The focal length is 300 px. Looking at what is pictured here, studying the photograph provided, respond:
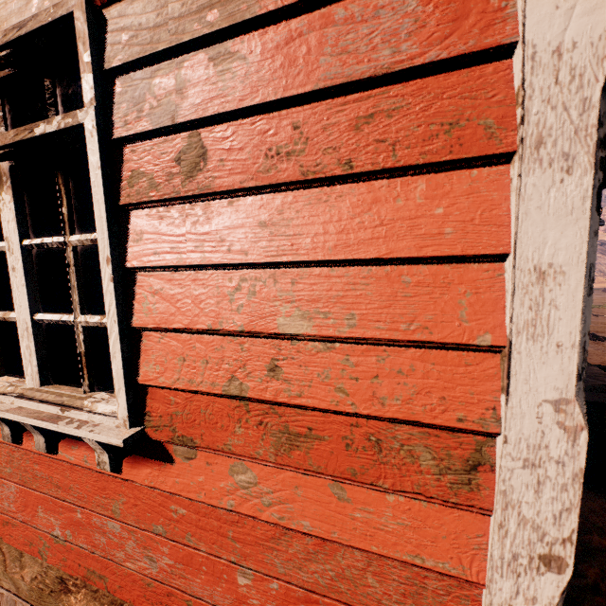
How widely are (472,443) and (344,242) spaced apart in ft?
1.99

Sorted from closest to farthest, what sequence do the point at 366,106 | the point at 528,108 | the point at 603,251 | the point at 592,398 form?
the point at 528,108, the point at 366,106, the point at 592,398, the point at 603,251

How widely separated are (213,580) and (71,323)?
3.87ft

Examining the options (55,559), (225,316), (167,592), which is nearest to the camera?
(225,316)

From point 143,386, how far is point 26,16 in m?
1.41

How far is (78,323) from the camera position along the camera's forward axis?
4.25 ft

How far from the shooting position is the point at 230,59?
2.81 ft

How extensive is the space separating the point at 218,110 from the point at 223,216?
0.30m

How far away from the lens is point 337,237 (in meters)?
0.81

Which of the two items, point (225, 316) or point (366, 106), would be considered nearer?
point (366, 106)

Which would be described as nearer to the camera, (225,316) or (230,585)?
(225,316)

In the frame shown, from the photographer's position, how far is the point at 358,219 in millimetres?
785

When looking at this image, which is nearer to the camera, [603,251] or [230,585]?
[230,585]

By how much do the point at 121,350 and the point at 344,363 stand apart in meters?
0.81

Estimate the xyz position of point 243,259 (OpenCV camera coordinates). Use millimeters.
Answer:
(-177, -129, 907)

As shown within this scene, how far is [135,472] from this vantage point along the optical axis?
3.95 feet

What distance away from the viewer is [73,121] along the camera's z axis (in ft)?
3.38

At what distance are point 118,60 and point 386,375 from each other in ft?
4.20

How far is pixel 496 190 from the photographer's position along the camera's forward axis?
0.68 m

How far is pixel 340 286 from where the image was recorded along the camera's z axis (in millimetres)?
829

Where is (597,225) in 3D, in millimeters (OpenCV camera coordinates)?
(610, -160, 629)

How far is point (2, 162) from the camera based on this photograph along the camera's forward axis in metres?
1.31

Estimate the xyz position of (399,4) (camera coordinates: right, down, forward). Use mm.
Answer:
(221, -686, 696)
